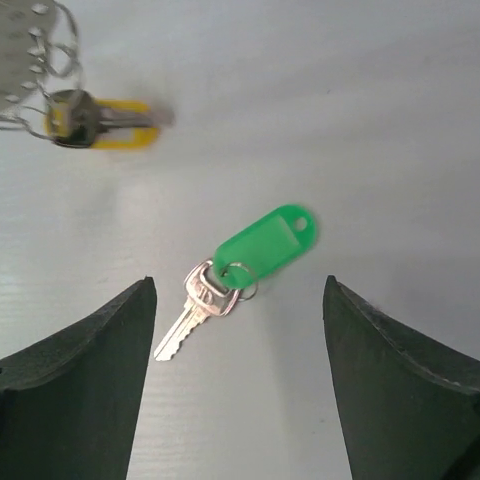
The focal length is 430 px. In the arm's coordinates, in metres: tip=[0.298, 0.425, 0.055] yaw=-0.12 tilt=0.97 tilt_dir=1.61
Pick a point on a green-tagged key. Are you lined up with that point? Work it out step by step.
Green-tagged key: at (278, 239)
Going straight down, the gripper lands at: (259, 283)
Offset right in the picture ~ 0.009 m
Offset up in the picture ~ 0.019 m
Picture right, in the arm's axes = (cos(yaw), sin(yaw)) = (cos(-0.12), sin(-0.12)) = (0.993, -0.120)
Picture up, in the arm's axes = (-sin(yaw), cos(yaw)) = (0.120, 0.993)
Move = offset right * picture right + offset up * picture up = 0.009 * (0.993, -0.120) + 0.019 * (0.120, 0.993) = (0.011, 0.018) m
Target = tip + move = (0.298, 0.425) + (0.011, 0.018) = (0.309, 0.443) m
Distance to move = sqrt(0.011**2 + 0.018**2) = 0.021 m
Lined up (within 0.02 m)? 0.021 >= 0.02, so no
